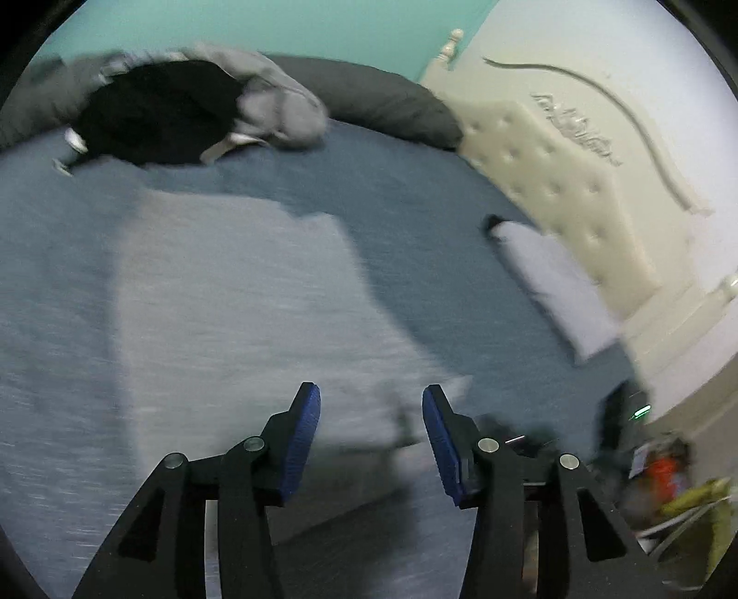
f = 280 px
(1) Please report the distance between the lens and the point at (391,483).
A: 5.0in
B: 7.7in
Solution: B
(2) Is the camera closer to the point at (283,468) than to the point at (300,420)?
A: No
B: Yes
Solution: B
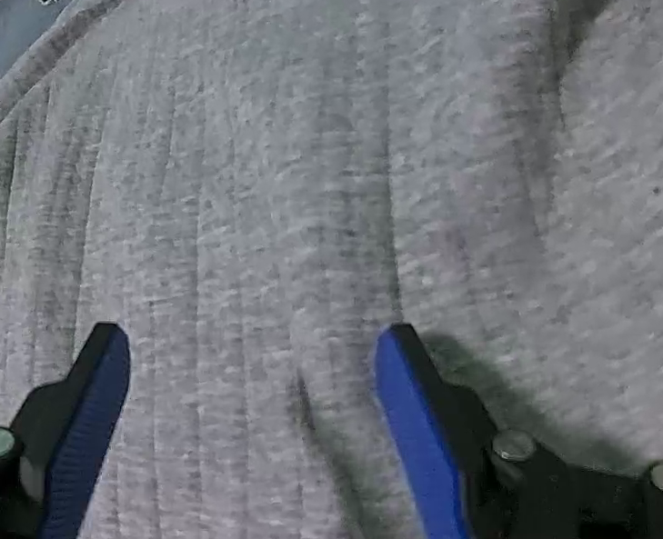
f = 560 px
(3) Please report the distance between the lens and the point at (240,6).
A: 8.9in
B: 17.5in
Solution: A
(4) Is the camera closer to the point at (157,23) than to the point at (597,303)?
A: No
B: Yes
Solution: A
